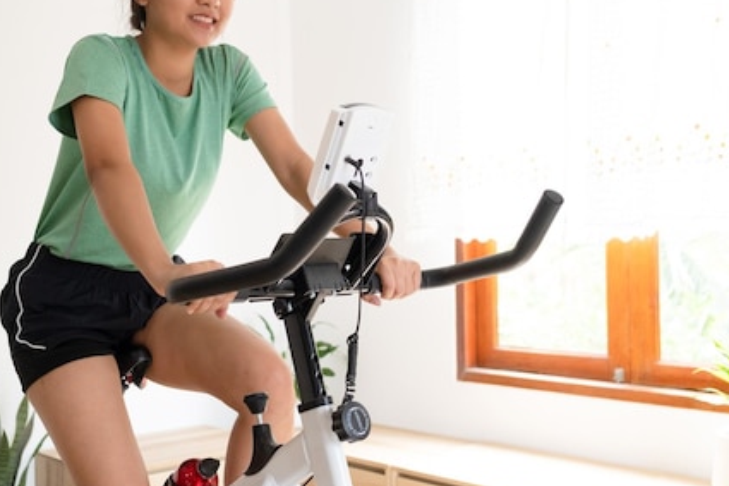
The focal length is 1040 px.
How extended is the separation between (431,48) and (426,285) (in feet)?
6.60

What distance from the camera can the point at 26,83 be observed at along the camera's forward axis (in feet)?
11.5

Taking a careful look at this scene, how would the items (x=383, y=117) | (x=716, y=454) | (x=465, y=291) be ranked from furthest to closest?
(x=465, y=291), (x=716, y=454), (x=383, y=117)

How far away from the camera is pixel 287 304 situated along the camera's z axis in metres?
1.49

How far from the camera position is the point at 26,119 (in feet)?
11.5

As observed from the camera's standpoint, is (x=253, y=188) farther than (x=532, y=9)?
Yes

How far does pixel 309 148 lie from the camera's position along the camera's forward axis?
4.14 meters

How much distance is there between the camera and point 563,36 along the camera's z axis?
3134mm

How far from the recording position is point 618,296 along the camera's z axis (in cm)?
325

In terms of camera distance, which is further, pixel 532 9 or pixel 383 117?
pixel 532 9

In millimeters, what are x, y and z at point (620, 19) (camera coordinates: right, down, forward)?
(733, -640, 2987)

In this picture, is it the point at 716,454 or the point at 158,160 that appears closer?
the point at 158,160

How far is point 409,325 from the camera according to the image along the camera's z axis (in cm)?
383

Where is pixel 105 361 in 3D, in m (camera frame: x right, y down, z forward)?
(-0.45, 0.20, 1.79)

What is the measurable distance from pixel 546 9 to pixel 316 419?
206 cm

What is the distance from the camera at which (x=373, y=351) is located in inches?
156

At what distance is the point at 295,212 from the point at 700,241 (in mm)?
1802

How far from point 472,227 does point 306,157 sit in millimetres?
1541

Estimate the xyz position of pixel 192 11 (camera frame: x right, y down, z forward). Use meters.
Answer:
(-0.30, -0.41, 1.82)

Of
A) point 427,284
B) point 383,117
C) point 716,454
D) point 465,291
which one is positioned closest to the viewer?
point 383,117

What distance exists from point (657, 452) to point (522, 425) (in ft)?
1.60

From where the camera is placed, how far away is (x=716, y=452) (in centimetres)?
278

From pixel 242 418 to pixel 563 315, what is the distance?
180 centimetres
